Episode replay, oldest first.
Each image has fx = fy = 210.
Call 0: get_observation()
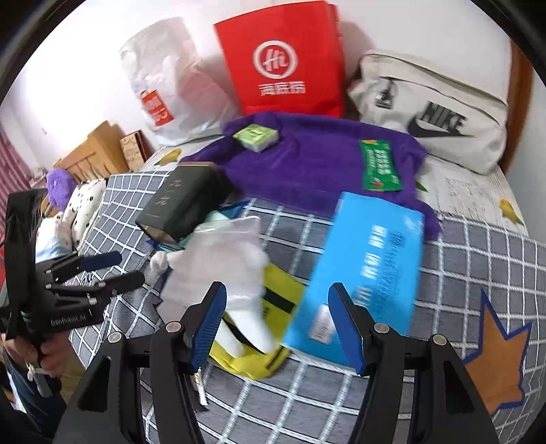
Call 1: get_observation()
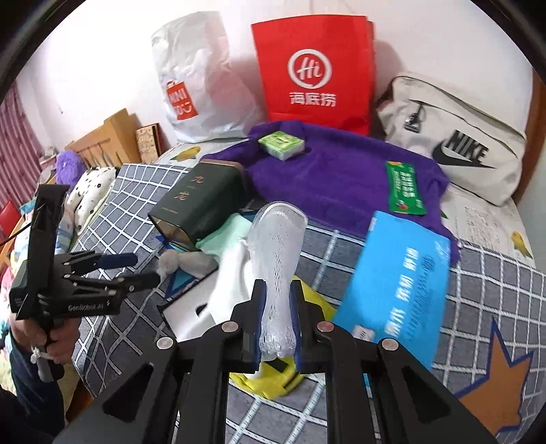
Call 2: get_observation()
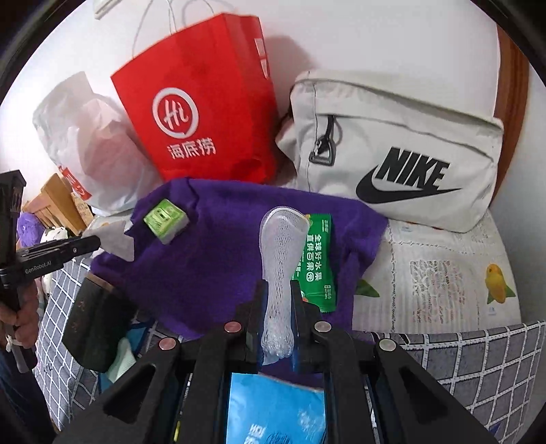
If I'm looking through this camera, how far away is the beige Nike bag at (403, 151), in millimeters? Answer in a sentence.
The beige Nike bag at (403, 151) sits about 195mm away.
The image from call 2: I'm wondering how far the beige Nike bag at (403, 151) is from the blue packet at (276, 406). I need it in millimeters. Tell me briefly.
About 268mm, straight-line.
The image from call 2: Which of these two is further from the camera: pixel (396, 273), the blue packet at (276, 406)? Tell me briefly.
Looks like pixel (396, 273).
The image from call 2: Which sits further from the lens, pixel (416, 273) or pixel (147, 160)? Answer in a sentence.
Pixel (147, 160) is the more distant one.
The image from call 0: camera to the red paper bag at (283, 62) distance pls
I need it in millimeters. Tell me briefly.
300mm, roughly.
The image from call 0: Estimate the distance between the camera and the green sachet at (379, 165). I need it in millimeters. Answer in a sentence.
The depth is 285mm.
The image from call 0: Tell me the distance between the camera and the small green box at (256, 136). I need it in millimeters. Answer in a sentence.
The small green box at (256, 136) sits about 357mm away.
